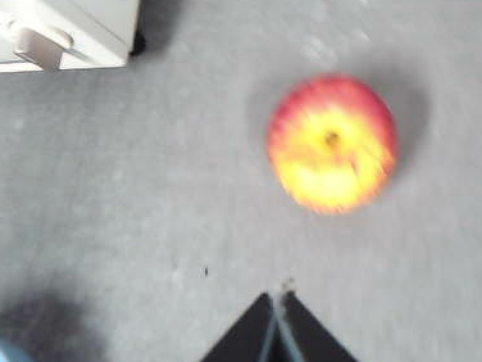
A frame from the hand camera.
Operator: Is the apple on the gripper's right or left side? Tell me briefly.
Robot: From what I can see, right.
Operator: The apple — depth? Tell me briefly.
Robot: Roughly 31.2 centimetres from the viewpoint.
